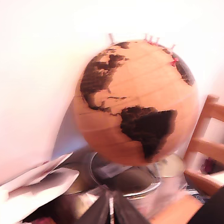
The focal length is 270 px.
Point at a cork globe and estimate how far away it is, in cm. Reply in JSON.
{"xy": [137, 101], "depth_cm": 43.5}
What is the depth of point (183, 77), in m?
0.451
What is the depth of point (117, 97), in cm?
44.0
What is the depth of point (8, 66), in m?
0.476
